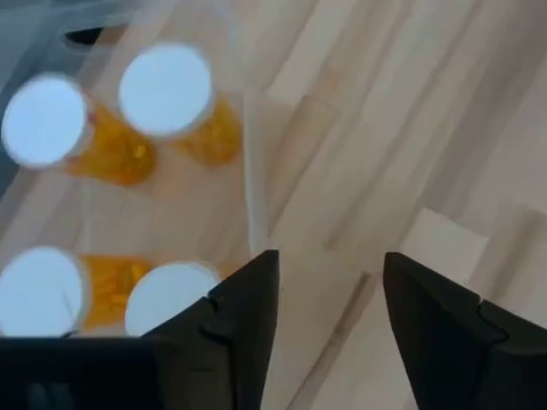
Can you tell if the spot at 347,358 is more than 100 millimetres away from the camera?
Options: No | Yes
Yes
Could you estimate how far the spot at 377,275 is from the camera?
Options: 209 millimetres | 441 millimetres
209 millimetres
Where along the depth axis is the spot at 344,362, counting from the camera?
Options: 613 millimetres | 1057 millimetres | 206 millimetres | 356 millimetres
206 millimetres
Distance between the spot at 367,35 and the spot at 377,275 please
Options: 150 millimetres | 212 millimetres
150 millimetres
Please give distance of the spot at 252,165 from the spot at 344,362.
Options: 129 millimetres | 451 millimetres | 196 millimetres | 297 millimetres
129 millimetres
